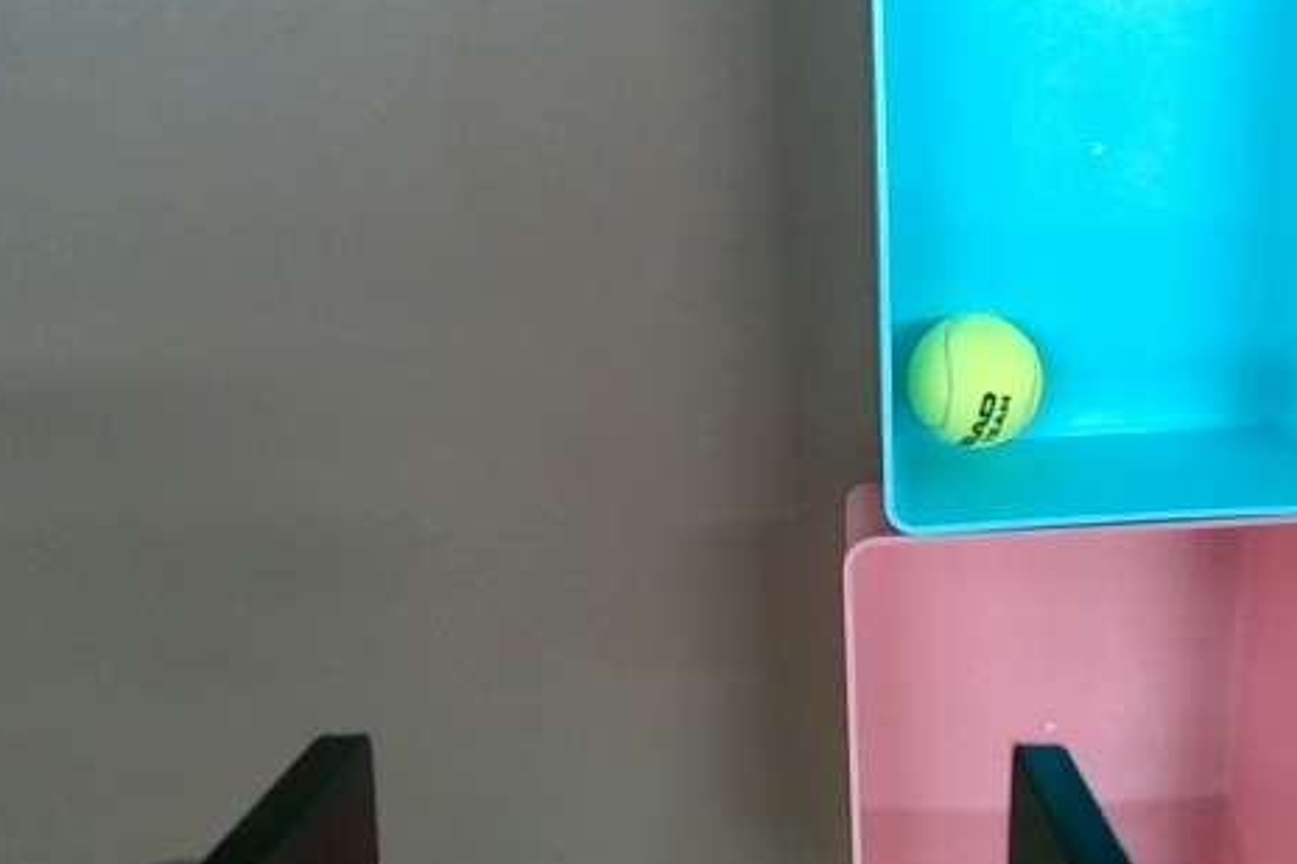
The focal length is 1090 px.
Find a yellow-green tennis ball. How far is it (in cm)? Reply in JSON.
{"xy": [974, 367], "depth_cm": 51.5}
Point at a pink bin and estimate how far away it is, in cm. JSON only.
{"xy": [1178, 650], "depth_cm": 60.6}
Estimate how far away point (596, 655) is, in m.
0.61
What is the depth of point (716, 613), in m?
0.60
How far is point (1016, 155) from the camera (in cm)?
54.1
